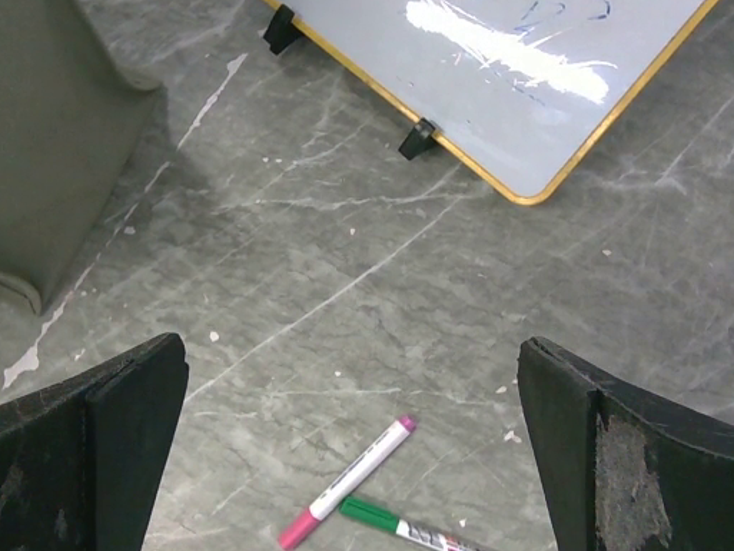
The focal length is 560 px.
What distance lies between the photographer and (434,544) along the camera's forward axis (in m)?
0.374

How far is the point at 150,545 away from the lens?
39.5cm

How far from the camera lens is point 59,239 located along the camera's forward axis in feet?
1.381

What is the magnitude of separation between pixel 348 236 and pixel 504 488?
0.213 metres

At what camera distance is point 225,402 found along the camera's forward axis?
413 mm

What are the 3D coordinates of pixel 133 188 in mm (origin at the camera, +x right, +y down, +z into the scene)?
(-189, -71, 456)

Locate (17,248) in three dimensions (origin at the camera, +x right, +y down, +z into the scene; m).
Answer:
(-0.244, -0.019, 0.393)

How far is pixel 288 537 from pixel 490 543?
0.451ft

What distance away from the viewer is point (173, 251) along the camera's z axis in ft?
1.448

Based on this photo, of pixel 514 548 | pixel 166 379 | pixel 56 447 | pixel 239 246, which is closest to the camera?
pixel 56 447

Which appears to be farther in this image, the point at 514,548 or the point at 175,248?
the point at 175,248

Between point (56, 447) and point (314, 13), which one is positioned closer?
point (56, 447)

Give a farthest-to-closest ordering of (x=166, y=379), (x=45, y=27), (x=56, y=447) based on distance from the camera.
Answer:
1. (x=45, y=27)
2. (x=166, y=379)
3. (x=56, y=447)

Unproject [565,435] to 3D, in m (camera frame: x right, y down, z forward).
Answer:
(0.042, 0.033, 0.116)

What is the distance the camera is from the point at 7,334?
43.7 centimetres

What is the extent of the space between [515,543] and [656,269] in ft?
0.721

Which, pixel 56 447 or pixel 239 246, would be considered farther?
pixel 239 246

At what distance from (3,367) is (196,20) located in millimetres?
324

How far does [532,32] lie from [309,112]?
181mm

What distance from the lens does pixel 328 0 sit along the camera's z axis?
0.432 m

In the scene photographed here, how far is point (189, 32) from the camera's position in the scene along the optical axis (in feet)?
1.588

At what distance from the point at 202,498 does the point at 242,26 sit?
381mm

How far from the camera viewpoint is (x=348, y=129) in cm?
45.3
